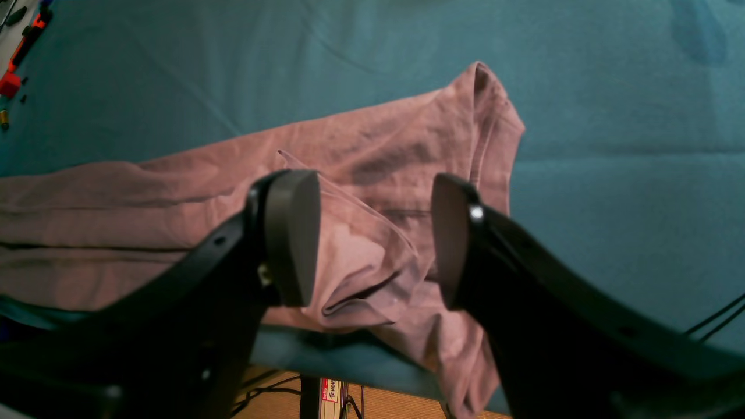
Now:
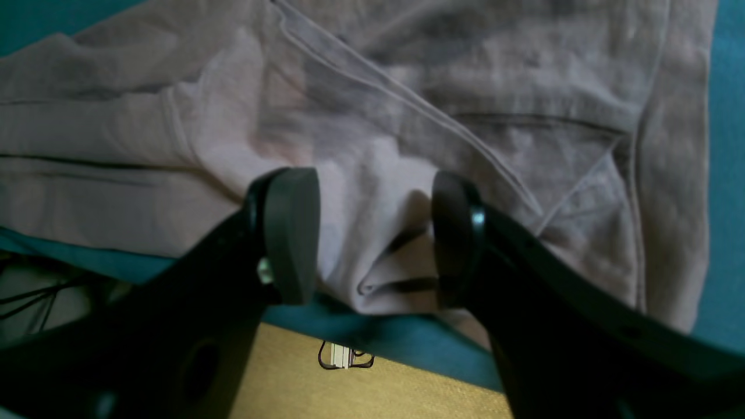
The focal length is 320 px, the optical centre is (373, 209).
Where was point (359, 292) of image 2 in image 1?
[323, 313]
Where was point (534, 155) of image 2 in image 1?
[419, 231]
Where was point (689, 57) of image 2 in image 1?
[497, 178]
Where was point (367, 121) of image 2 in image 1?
[332, 216]
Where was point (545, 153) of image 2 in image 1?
[424, 229]
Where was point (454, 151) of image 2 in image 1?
[380, 230]
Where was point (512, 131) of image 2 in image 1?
[408, 218]
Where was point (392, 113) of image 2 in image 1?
[347, 211]
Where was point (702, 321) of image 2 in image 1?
hidden
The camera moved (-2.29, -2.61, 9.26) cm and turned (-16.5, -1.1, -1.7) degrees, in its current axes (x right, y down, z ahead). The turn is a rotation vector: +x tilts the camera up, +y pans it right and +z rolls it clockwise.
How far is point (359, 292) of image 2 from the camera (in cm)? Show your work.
Match in image 1: (323, 313)
Lens distortion: small
Corrected for the turn = (323, 313) rotated by (16.5, 1.1, 1.7) degrees = (330, 216)
Disparity in y = 216 - 292 = -76 px
Pixels from centre = 216 - 209 = 7 px
Depth = (focal length · move down - pixels from centre · move ahead) / disparity = (320 · (-2.61) - 7 · 9.26) / (-76) = (-835.2 - 64.82) / (-76) = -900.02 / (-76) = 11.8 cm
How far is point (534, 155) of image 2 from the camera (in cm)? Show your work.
Match in image 1: (419, 231)
Lens distortion: small
Corrected for the turn = (419, 231) rotated by (16.5, 1.1, 1.7) degrees = (427, 139)
Disparity in x = 427 - 534 = -107 px
Pixels from centre = 427 - 373 = 54 px
Depth = (focal length · move right - pixels from centre · move ahead) / disparity = (320 · (-2.29) - 54 · 9.26) / (-107) = (-732.8 - 500.04) / (-107) = -1232.84 / (-107) = 11.5 cm
